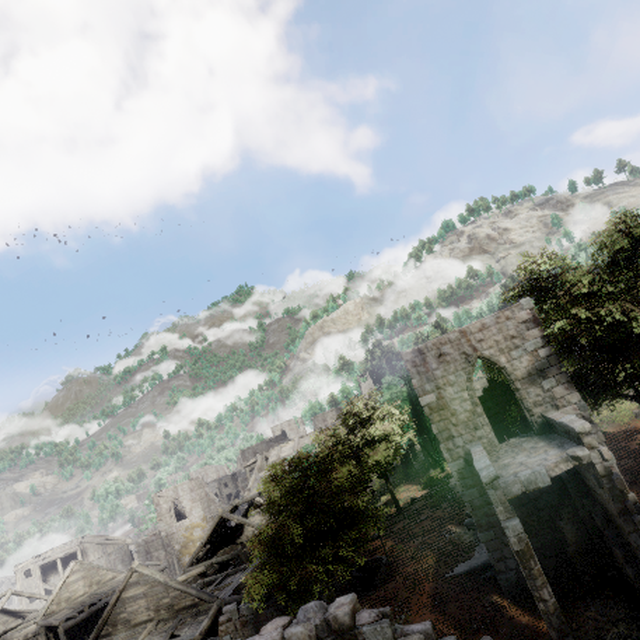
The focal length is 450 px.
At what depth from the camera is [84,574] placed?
4193 centimetres

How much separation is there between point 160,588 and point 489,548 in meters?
18.1

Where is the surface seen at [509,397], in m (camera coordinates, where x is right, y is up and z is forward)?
(10.17, -4.22, 23.65)

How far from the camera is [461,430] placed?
18907 millimetres

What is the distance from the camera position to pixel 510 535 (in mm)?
12587

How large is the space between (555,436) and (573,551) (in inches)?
162

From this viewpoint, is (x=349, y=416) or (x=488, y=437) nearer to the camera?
(x=488, y=437)

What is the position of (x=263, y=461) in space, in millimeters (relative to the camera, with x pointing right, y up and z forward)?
(-5773, -15128, 48054)

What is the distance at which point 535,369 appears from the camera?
18.4 m

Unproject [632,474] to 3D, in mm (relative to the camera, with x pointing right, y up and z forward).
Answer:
(15490, -7713, 21687)

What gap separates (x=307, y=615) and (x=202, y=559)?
3200 cm

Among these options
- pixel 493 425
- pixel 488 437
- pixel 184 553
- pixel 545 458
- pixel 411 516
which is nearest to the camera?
pixel 545 458

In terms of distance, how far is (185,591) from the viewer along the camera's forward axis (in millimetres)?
24856

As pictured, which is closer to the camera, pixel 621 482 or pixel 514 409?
pixel 621 482

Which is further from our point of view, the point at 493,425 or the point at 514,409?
the point at 493,425

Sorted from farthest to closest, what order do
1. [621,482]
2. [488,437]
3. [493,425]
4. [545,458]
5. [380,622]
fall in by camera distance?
[493,425], [488,437], [545,458], [621,482], [380,622]

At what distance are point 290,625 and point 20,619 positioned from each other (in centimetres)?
5339

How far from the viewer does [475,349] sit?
1918 centimetres

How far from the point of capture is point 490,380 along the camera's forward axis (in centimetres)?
2418

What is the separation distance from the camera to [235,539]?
38208mm

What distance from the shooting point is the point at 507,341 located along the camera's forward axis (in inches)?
743

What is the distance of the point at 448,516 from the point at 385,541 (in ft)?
13.5

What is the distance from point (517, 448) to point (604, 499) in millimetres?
3582
